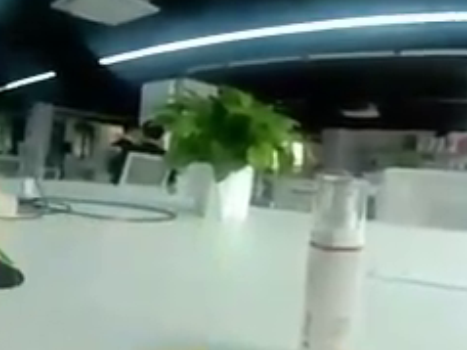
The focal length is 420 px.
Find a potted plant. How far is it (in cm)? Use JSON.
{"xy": [225, 135], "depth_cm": 92.0}
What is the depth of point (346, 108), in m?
5.20
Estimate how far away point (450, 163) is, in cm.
484.6
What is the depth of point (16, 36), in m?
4.41
